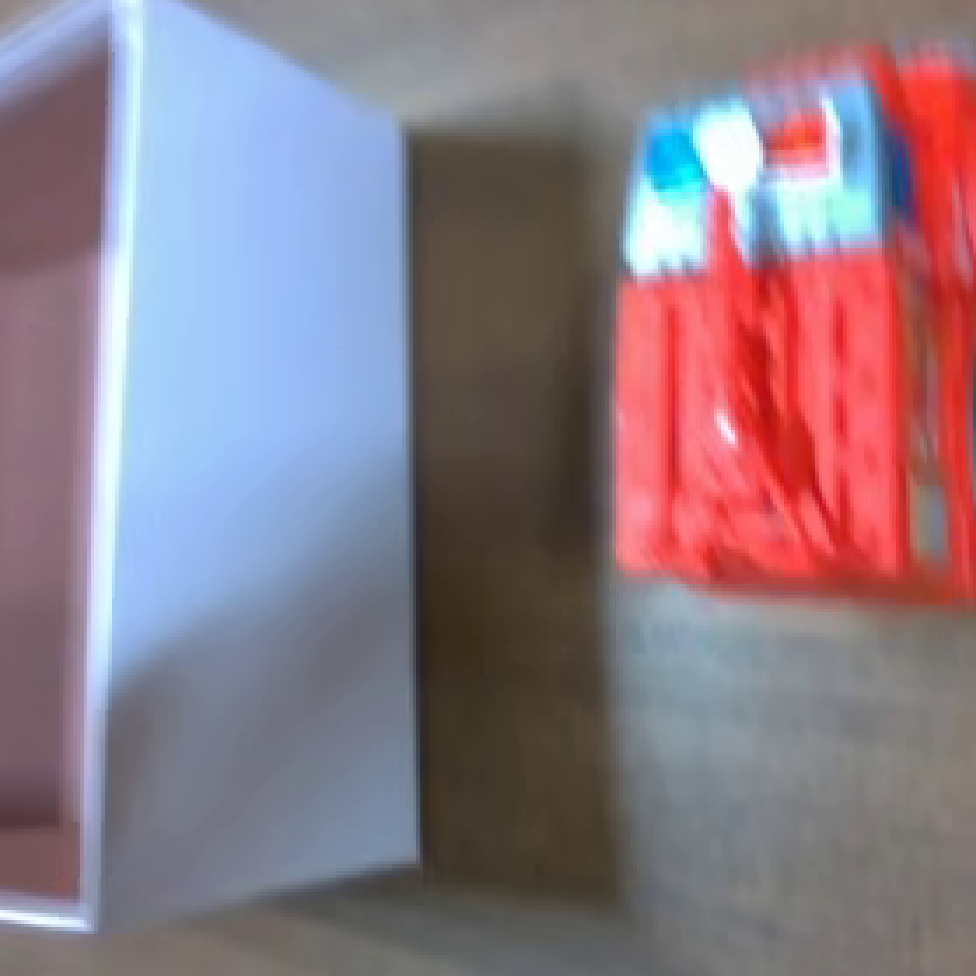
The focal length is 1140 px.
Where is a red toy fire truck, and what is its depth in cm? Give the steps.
Location: (834, 442)
Opposite edges: (834, 57), (834, 589)
Apparent span = 589 - 57 = 532 px
Actual span ≈ 8.0 cm
Distance from the camera = focal length * actual span / apparent span = 1140 * 8.0 / 532 = 17.1 cm
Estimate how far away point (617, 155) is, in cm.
27.2
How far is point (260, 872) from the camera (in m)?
0.23
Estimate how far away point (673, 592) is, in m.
0.24
